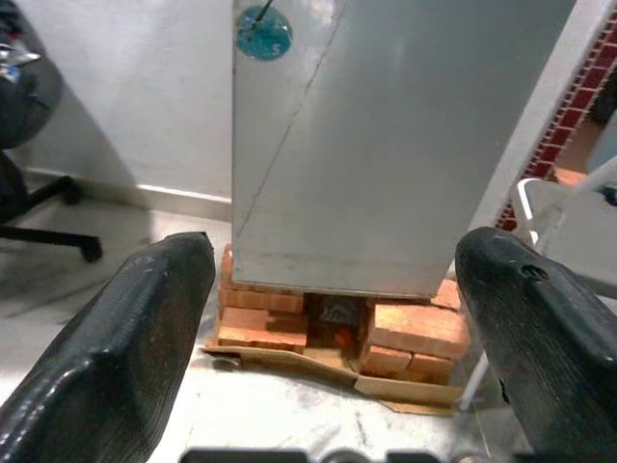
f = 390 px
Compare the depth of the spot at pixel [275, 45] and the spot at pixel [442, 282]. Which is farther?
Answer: The spot at pixel [442, 282].
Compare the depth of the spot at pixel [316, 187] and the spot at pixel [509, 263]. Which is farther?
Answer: The spot at pixel [316, 187].
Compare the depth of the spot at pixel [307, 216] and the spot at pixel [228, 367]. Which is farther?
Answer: The spot at pixel [228, 367].
